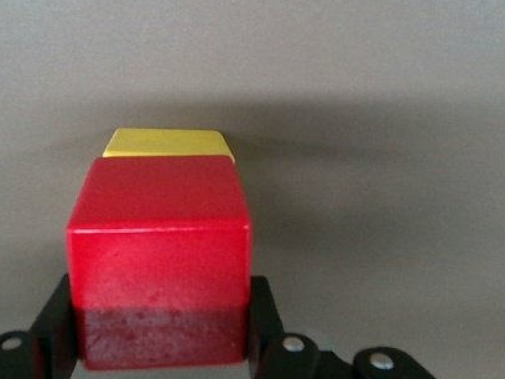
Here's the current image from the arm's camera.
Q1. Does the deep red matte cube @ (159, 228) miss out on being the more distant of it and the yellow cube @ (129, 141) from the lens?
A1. yes

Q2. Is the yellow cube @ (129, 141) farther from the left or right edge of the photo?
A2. right

